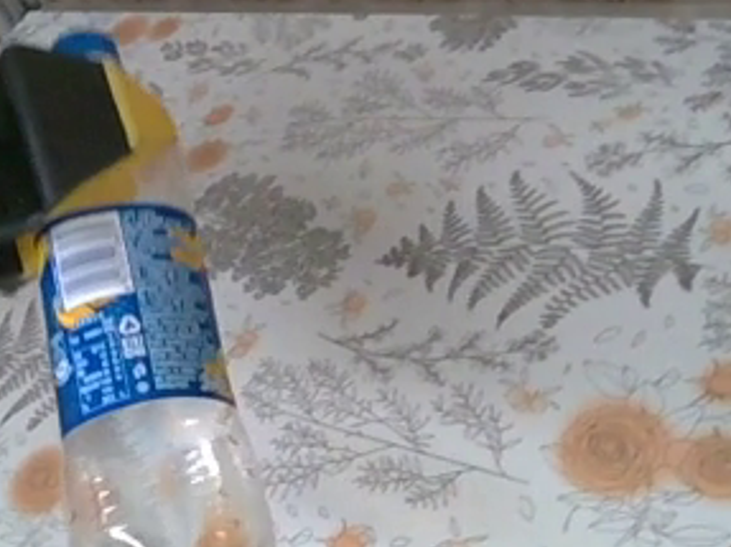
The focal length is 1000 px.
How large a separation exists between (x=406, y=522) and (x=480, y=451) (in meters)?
0.045

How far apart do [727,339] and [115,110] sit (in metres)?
0.280

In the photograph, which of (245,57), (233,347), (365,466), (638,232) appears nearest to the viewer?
(365,466)

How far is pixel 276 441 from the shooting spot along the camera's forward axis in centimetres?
49.4

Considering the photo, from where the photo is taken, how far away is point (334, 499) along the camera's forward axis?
0.465 m

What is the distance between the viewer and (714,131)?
1.733 ft

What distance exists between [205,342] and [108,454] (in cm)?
5.1

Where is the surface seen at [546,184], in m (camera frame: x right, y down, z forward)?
(0.093, -0.048, 0.542)

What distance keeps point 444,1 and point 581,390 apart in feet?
1.125

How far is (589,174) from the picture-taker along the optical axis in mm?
537

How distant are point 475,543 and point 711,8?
343 mm

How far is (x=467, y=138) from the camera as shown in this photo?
58.2 cm

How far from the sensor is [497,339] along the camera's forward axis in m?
0.492

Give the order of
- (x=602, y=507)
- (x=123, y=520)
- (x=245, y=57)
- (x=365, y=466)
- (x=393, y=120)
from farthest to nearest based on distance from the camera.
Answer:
(x=245, y=57), (x=393, y=120), (x=365, y=466), (x=602, y=507), (x=123, y=520)

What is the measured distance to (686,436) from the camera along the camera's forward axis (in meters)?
0.434

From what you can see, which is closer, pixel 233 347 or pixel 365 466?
pixel 365 466

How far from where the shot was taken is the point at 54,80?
1.056 feet

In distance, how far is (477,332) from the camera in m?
0.497

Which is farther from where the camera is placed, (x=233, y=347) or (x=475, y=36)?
(x=475, y=36)

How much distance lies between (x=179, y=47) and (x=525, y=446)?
44.0cm

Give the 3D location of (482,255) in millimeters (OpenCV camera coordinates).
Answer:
(58, -10, 526)

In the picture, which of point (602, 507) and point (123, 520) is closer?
point (123, 520)

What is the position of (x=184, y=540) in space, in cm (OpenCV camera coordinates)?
(-6.4, 9.5, 35.2)
